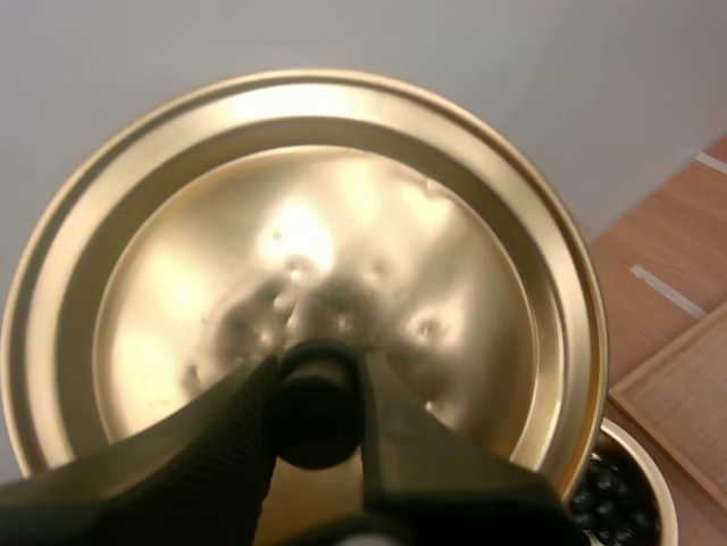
Which lies at a shorter distance from the camera: point (247, 138) or point (675, 154)? Format: JSON
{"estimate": "point (247, 138)"}
distance camera point (46, 453)
Give it in cm. Round it. Format: JSON
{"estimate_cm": 13}
From point (46, 453), how far is point (77, 231) in cm? Round it. Format: JSON
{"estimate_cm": 7}
What's the depth to the lid at pixel (301, 274) in cm? Round it. Format: JSON
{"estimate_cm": 14}
How far back from the lens is point (278, 134) in cm? Round it. Format: JSON
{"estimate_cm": 13}
For the log: distance between point (278, 134) and the lid at pixel (301, 274) in cm? Round it. Format: JSON
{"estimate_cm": 4}
